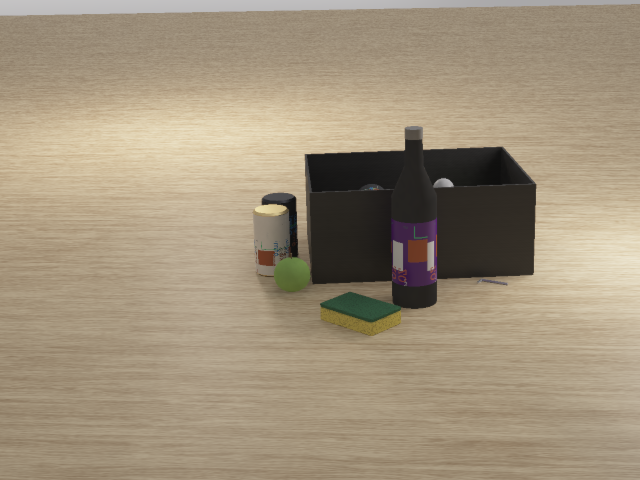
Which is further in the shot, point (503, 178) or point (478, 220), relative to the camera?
point (503, 178)

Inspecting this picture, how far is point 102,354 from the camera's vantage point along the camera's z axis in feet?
5.735

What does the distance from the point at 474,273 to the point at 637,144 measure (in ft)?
3.823

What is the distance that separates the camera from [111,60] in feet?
15.628

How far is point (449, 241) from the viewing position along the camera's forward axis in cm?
201.3

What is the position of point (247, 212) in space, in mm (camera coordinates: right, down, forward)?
(-160, -61, 2485)

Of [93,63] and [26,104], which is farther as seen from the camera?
[93,63]

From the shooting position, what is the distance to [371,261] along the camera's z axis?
2019mm

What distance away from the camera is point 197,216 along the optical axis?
8.091 ft

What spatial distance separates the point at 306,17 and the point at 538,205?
3.830 metres

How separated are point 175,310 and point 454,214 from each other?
51.7 centimetres

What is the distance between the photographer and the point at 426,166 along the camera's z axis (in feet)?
7.466

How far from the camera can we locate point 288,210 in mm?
2060

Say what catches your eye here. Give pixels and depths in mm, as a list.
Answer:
- bottle (414, 230): 1854 mm
- sponge (360, 313): 1802 mm

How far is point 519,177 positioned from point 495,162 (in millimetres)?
177

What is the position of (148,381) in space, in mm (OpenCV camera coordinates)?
(-250, 206, 1647)

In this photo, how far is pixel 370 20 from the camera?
5874 mm

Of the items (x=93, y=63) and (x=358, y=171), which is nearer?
(x=358, y=171)
